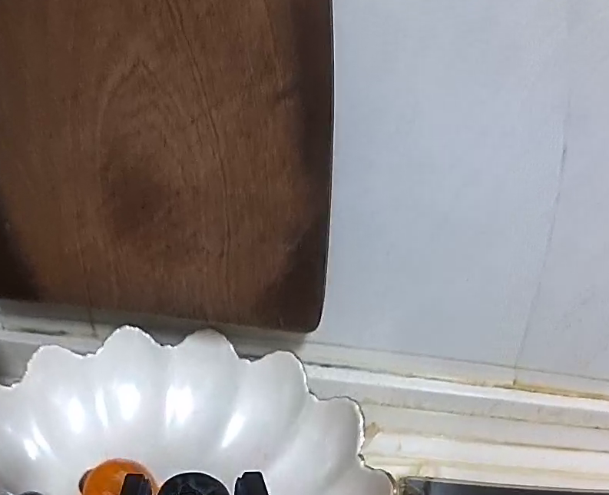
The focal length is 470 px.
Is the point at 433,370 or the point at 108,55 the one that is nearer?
the point at 108,55

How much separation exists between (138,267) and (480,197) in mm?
223

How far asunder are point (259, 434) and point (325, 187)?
16.9cm

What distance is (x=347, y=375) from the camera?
0.341 meters

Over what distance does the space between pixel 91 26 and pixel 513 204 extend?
270 millimetres

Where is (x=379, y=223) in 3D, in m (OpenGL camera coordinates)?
(0.048, 0.016, -0.301)

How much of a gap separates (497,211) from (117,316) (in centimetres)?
28.8

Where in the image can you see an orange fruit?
[109,484]

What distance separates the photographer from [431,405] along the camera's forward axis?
0.334m

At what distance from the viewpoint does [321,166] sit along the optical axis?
0.837 feet

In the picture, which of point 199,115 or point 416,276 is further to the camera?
point 416,276

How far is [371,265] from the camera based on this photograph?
1.027 feet

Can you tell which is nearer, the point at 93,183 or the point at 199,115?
the point at 199,115

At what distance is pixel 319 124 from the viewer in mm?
247

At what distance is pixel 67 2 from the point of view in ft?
0.752

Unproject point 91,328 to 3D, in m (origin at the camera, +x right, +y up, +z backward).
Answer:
(-0.175, -0.064, -0.360)

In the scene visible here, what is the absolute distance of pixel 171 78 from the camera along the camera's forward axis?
0.806 ft

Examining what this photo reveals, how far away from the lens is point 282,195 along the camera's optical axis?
26.4 cm
